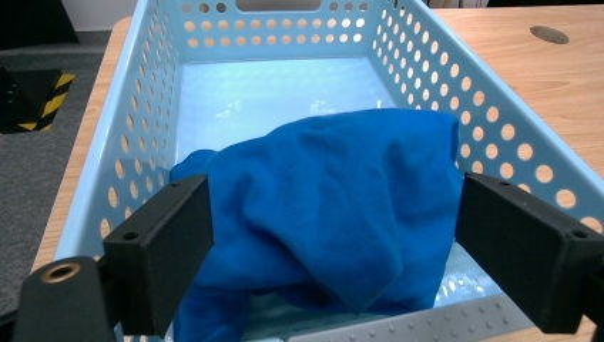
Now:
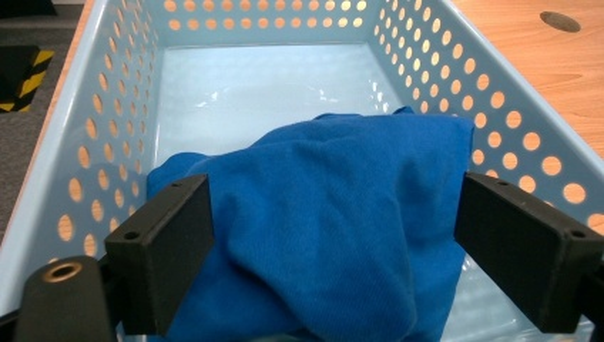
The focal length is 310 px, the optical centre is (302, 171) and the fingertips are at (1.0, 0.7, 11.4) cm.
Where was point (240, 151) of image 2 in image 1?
[254, 140]
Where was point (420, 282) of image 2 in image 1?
[410, 251]
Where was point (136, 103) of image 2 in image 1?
[161, 107]
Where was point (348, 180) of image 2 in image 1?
[343, 157]
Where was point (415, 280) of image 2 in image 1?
[403, 243]
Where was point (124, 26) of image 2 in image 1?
[153, 43]
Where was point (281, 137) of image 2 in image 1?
[288, 129]
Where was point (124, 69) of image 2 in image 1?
[153, 78]
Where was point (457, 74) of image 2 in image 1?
[445, 79]
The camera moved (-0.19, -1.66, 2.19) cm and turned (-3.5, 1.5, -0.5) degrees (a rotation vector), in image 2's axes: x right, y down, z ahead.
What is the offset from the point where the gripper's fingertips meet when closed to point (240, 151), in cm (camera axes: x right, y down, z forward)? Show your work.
Match in image 1: (254, 140)
Lens distortion: small
Corrected for the turn = (254, 140) rotated by (3.5, -1.5, 0.5) degrees = (246, 120)
Parallax in y = 120 − 151 = -31 px
Pixels from centre = 120 − 171 = -51 px
Depth = (focal length × move down − pixels from centre × move ahead) / parallax = (310 × (-1.66) − (-51) × 2.19) / (-31) = (-514.6 − (-111.69)) / (-31) = -402.91 / (-31) = 13.0 cm
Right of the camera = (x − centre x) × depth / focal length = (240 − 302) × 13.0 / 310 = -2.6 cm
Down from the camera = (y − centre y) × depth / focal length = (151 − 171) × 13.0 / 310 = -0.8 cm
From the fingertips = (right, down, depth) − fingertips = (-2.6, -0.8, 13.0) − (1.0, 0.7, 11.4) = (-3.6, -1.5, 1.6) cm
Between the fingers? no
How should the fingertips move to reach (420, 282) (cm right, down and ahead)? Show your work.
Match in image 1: (410, 251)
Lens distortion: small
Corrected for the turn = (410, 251) rotated by (3.5, -1.5, 0.5) degrees = (399, 231)
Parallax in y = 231 − 282 = -51 px
Pixels from centre = 231 − 171 = 60 px
Depth = (focal length × move down − pixels from centre × move ahead) / parallax = (310 × (-1.66) − 60 × 2.19) / (-51) = (-514.6 − 131.4) / (-51) = -646 / (-51) = 12.7 cm
Right of the camera = (x − centre x) × depth / focal length = (420 − 302) × 12.7 / 310 = 4.8 cm
Down from the camera = (y − centre y) × depth / focal length = (282 − 171) × 12.7 / 310 = 4.5 cm
From the fingertips = (right, down, depth) − fingertips = (4.8, 4.5, 12.7) − (1.0, 0.7, 11.4) = (3.8, 3.8, 1.3) cm
Between the fingers? no
